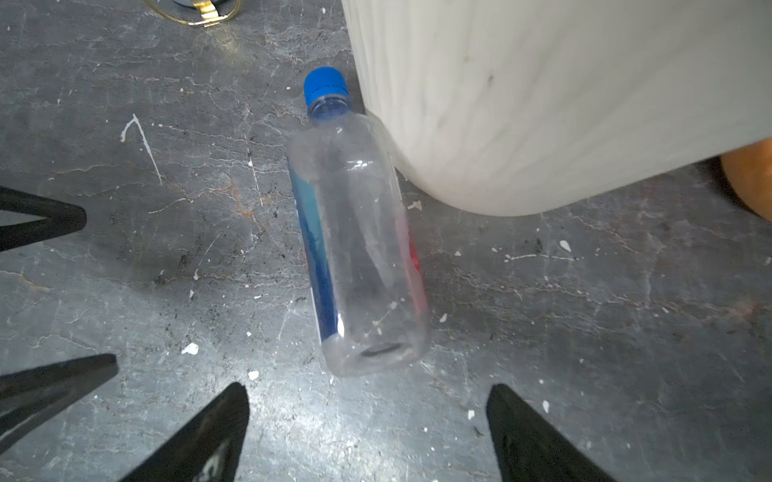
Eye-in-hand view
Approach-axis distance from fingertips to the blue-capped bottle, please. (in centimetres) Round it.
~5 centimetres.
